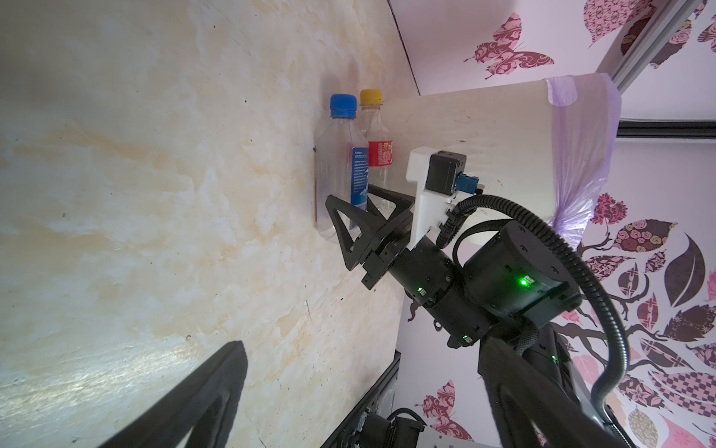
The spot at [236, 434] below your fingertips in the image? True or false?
True.

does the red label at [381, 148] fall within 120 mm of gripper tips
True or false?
False.

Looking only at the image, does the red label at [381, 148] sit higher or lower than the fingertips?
Higher.

